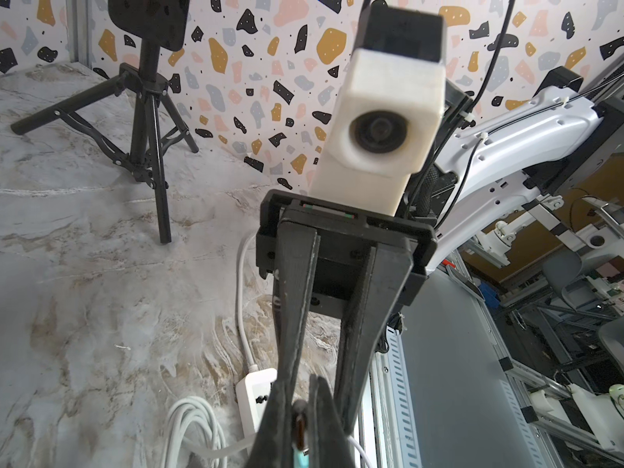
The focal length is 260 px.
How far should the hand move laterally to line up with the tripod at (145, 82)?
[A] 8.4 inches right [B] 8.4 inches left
[B] 8.4 inches left

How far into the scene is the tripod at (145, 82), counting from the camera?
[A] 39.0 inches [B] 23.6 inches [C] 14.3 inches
[C] 14.3 inches

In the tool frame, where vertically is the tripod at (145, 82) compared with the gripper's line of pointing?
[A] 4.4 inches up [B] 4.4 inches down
[A] 4.4 inches up

